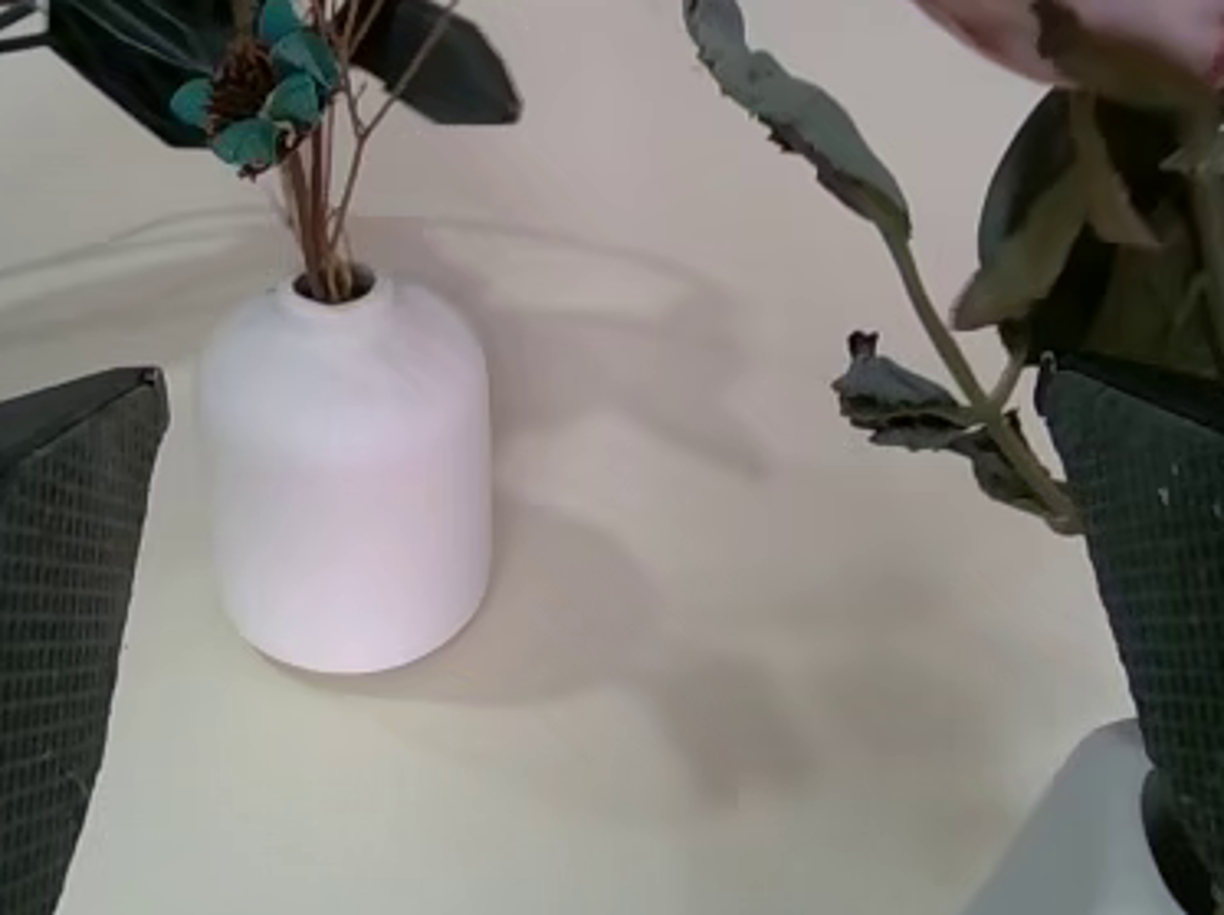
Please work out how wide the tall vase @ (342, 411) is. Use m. about 0.071 m
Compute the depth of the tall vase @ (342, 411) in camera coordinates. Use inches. about 11.9 in
